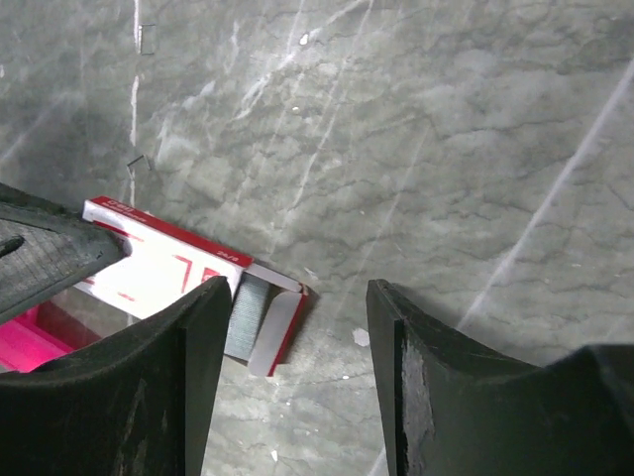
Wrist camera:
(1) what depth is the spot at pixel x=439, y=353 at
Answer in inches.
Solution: 3.1 in.
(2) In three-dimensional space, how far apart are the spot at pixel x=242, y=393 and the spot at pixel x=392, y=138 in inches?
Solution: 4.8 in.
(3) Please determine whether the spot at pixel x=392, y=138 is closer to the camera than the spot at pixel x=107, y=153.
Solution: Yep.
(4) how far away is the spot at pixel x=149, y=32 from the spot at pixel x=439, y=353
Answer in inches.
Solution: 7.1 in.
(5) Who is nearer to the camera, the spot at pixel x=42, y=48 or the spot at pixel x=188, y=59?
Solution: The spot at pixel x=188, y=59.
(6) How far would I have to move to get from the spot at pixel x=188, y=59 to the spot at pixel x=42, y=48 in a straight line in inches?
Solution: 3.8 in.
